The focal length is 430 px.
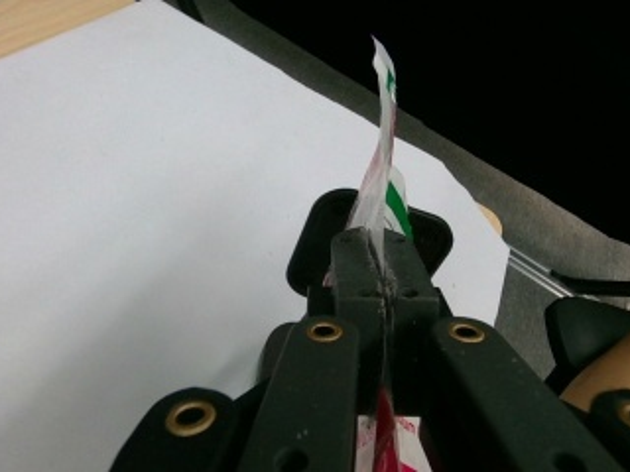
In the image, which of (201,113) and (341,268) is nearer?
(341,268)

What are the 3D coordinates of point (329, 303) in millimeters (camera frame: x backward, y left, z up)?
(-93, -3, -15)

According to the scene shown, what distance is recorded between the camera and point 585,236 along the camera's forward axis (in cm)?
159.6

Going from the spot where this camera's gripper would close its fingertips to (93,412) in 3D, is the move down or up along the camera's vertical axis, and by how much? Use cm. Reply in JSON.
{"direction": "down", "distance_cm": 9.9}

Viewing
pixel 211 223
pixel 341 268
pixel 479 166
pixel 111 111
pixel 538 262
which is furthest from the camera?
pixel 479 166

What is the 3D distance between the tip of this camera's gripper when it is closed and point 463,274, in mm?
326

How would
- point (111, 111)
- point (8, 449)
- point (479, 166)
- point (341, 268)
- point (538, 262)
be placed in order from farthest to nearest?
point (479, 166)
point (538, 262)
point (111, 111)
point (8, 449)
point (341, 268)

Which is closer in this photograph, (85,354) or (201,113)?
(85,354)

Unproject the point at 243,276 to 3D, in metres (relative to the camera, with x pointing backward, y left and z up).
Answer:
(-0.342, 0.057, -0.032)

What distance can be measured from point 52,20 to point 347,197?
465 millimetres

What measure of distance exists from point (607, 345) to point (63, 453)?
456 mm

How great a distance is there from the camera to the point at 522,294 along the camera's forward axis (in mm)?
1347

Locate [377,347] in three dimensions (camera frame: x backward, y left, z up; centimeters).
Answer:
(-8.3, -1.2, -2.2)

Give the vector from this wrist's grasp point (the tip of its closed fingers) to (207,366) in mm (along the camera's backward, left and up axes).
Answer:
(-182, 87, -82)

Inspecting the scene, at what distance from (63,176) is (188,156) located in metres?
0.100

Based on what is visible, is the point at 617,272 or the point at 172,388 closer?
the point at 172,388

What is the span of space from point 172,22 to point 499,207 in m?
1.350

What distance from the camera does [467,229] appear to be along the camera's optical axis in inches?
17.64

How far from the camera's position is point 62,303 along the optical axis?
0.292 meters

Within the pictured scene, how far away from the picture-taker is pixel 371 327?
83mm

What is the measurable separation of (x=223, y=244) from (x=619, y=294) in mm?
1395

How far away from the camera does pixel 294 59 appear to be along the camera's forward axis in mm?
1686

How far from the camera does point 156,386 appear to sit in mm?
280

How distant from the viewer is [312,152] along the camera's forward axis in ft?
1.452

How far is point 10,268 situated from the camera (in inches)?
11.65

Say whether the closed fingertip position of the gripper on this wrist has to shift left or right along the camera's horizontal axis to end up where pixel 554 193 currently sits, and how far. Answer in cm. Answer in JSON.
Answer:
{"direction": "right", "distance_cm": 76.3}

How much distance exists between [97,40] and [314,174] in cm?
26.5
